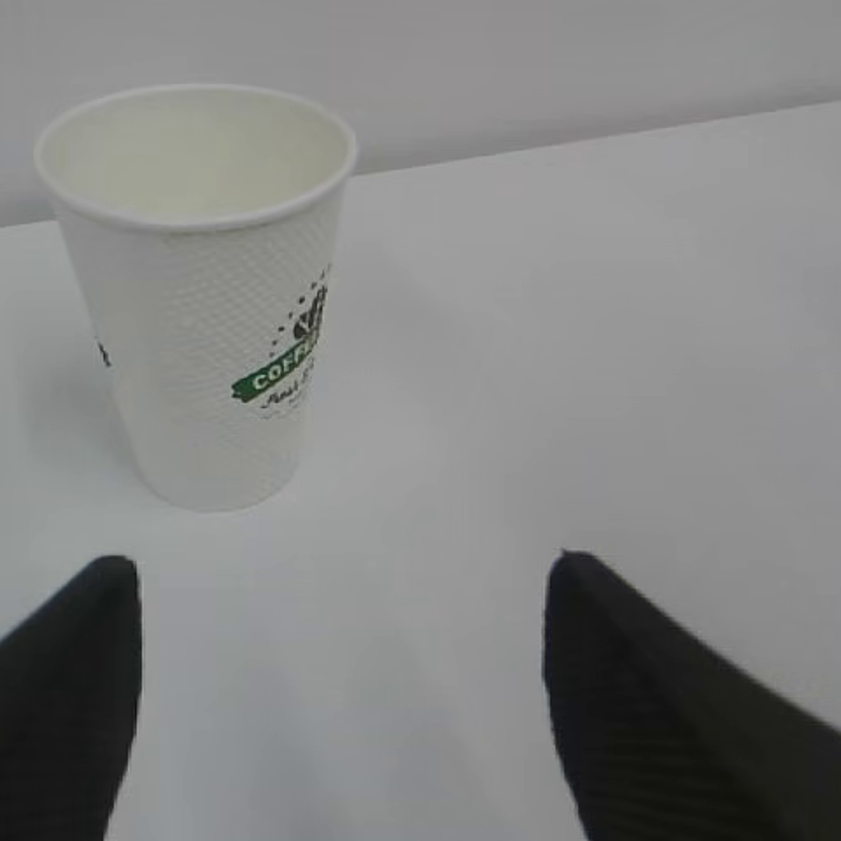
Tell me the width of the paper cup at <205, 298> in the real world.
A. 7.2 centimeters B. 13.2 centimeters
A

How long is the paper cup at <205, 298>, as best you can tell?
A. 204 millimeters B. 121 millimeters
B

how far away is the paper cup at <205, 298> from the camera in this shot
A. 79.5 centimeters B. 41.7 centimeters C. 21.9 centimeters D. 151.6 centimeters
C

